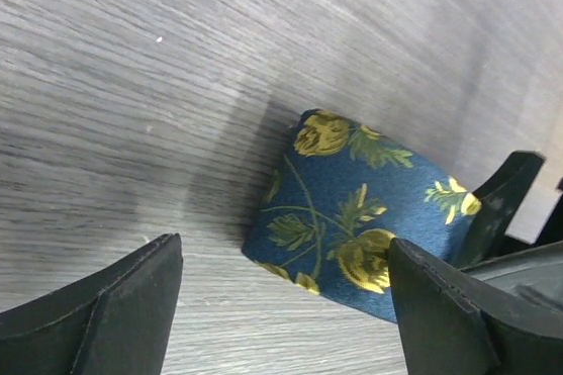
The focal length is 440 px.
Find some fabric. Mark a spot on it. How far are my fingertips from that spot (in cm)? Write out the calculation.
Where the fingertips would meet: at (283, 245), depth ≈ 14.9 cm
Fabric: at (358, 192), depth ≈ 15.9 cm
Ahead = object depth − fingertip depth = 15.9 − 14.9 = 1.0 cm
Right of the fingertips ≈ 2.7 cm
Down from the fingertips ≈ -1.8 cm
Distance = √(ahead² + right² + down²) = √(1.0² + 2.7² + (-1.8)²) = 3.4 cm
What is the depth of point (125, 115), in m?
0.147
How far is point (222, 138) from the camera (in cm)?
17.3
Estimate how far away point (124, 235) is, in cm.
15.8
